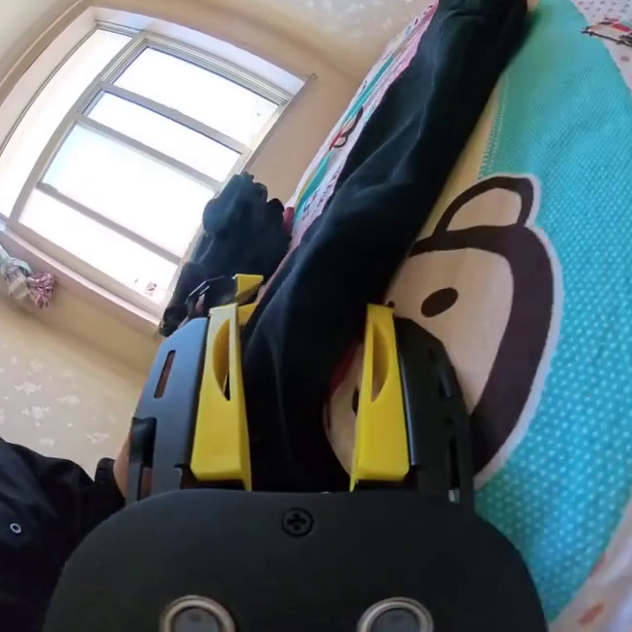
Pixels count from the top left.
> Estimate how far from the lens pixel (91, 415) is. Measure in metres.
approx. 0.86 metres
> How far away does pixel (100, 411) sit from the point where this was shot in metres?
approx. 0.92 metres
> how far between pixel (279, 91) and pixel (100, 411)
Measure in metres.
approx. 2.28 metres
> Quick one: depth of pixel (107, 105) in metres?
approx. 1.21 metres
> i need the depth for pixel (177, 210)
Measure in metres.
approx. 1.52 metres
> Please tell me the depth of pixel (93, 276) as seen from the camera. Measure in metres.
approx. 1.36 metres
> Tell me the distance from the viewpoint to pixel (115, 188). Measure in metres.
approx. 1.36 metres
